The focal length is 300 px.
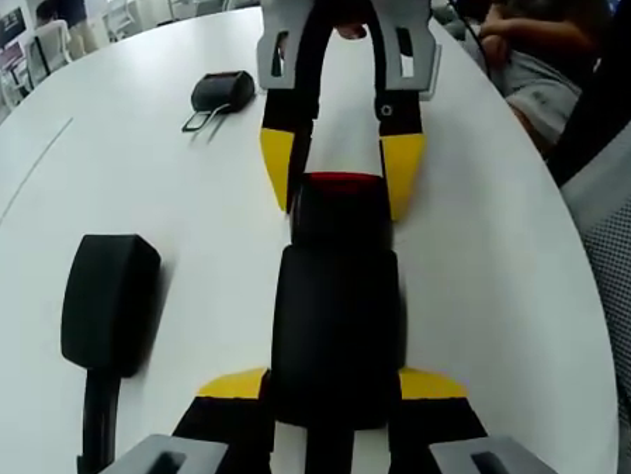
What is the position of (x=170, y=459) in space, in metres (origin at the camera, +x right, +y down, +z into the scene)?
(-0.036, 0.054, 0.051)

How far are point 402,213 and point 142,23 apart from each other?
4.778m

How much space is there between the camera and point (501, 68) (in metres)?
0.639

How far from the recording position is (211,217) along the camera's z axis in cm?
17.3

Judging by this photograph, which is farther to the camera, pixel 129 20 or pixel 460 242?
pixel 129 20

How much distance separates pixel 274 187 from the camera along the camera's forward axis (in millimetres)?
169

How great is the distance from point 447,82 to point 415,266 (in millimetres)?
236

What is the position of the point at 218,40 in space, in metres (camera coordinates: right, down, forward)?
(-0.158, -0.311, 0.382)

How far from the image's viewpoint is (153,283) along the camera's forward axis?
0.144 metres

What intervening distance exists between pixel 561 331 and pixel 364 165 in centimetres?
16.4

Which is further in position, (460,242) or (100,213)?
(100,213)

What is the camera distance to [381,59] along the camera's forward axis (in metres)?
0.134

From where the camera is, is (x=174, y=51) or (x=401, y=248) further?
(x=174, y=51)

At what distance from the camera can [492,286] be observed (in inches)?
5.49

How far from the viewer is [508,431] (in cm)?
9.6

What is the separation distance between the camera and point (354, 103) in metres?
0.239

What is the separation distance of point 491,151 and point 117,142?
33.4 centimetres

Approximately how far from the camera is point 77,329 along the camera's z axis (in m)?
0.108

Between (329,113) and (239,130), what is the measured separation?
0.244ft

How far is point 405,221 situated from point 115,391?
186mm

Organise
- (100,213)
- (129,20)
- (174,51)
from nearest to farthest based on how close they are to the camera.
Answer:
(100,213), (174,51), (129,20)

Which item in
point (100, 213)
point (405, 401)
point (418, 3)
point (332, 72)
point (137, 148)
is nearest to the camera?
point (405, 401)

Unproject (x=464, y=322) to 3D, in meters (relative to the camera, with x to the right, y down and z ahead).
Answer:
(0.073, 0.043, 0.130)
